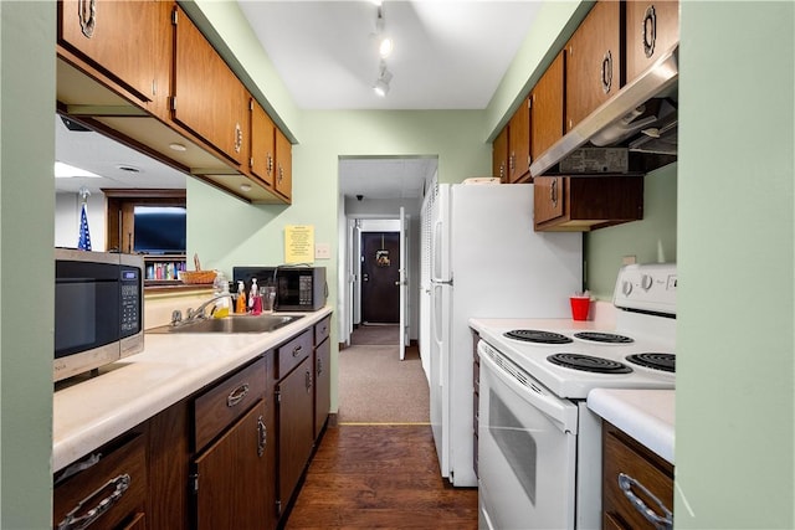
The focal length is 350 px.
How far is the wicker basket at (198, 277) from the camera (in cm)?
218.9
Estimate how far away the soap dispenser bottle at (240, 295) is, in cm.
230.9
